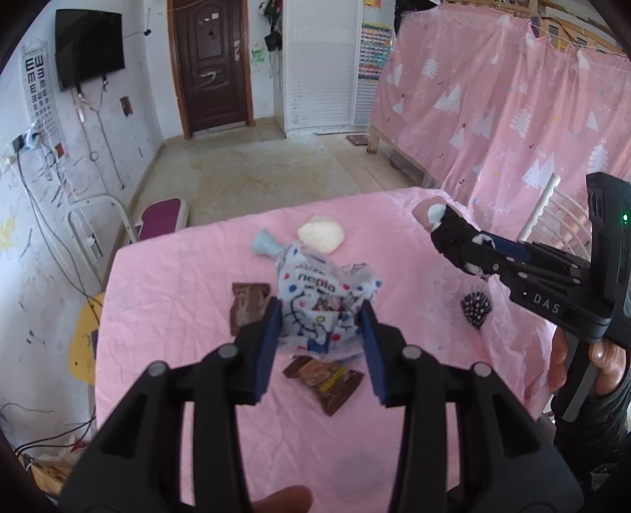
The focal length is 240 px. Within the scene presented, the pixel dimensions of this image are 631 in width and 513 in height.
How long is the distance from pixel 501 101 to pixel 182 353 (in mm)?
1575

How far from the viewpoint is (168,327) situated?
220mm

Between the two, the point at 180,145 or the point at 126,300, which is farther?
the point at 180,145

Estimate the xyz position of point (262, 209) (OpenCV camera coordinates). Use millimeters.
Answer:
(-365, -257, 1544)

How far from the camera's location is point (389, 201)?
0.370 metres

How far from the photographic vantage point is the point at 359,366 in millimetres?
206

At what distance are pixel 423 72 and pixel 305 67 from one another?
1159mm

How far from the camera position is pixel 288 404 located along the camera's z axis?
0.588 feet

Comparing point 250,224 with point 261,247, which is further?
point 250,224

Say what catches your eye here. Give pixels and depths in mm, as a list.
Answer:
- dark brown door [211, 63]: 1939 mm
- pink cloth [178, 276]: 265 mm
- crumpled white printed wrapper [320, 300]: 109 mm

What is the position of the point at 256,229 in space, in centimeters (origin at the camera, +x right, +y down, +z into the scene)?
(-8.6, -2.8, 32.5)

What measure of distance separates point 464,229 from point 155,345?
326 millimetres

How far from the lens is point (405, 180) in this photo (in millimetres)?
1839

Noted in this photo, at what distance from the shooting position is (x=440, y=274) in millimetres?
273

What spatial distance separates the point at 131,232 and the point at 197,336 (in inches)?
18.69

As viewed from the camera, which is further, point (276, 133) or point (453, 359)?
point (276, 133)

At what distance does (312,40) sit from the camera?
1.645 meters

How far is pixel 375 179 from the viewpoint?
6.038 feet
